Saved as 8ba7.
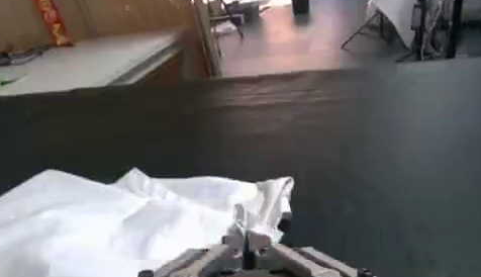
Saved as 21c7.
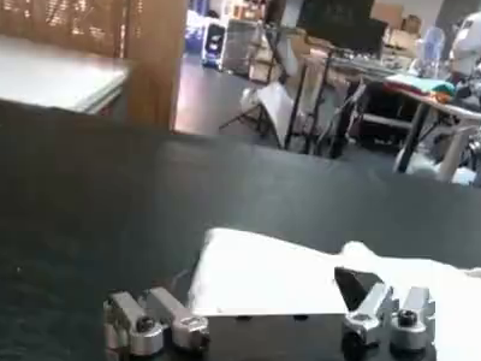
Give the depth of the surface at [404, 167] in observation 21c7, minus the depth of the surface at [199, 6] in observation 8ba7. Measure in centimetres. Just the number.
161.4
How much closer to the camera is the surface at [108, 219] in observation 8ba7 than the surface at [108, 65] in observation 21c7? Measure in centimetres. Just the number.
76.4
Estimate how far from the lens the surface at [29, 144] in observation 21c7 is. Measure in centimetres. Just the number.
47.6
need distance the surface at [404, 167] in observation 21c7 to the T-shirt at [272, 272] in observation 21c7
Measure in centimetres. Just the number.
253.8
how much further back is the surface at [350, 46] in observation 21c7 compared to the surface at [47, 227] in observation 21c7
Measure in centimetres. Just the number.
191.4
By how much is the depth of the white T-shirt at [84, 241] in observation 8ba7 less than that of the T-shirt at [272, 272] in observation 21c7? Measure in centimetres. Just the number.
5.6
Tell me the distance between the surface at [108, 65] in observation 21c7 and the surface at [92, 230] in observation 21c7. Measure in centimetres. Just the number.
80.4
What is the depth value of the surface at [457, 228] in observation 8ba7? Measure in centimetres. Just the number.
22.1
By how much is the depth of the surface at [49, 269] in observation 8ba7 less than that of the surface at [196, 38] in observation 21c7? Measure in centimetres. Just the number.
651.5
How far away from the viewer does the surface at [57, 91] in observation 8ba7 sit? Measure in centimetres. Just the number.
73.4
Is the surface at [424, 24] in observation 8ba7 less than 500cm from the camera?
Yes.
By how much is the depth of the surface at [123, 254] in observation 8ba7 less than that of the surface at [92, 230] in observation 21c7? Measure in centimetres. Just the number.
10.7
